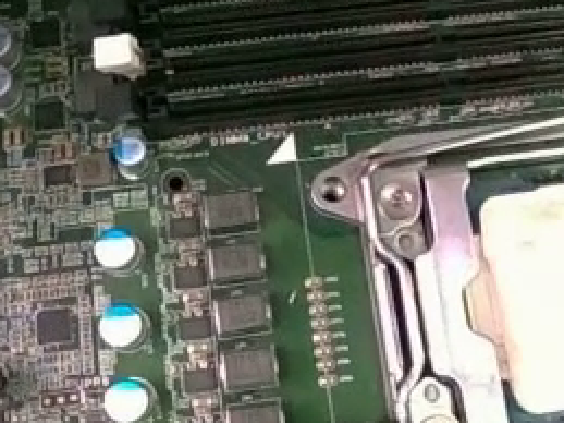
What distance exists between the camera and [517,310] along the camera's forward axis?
16.9 centimetres

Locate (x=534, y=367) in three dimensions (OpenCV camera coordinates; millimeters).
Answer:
(48, 30, 167)

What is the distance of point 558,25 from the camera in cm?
18.8

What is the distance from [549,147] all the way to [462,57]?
27 mm

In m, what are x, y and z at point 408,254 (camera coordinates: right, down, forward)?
(0.026, 0.008, 0.176)

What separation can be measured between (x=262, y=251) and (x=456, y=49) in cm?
6.1

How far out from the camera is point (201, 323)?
0.174m

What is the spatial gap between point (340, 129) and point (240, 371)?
0.179 ft

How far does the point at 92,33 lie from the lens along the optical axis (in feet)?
0.569

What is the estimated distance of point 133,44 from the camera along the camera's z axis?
0.168 meters

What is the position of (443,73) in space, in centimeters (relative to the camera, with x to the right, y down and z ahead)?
(3.5, -3.0, 18.4)

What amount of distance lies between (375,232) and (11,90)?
0.263 ft

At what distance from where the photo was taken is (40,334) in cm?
17.4

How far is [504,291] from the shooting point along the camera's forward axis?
170 mm

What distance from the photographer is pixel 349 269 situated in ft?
0.585

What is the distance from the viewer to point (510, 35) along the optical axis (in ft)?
0.611

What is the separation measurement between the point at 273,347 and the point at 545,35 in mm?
90

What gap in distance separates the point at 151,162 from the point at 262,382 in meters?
0.051
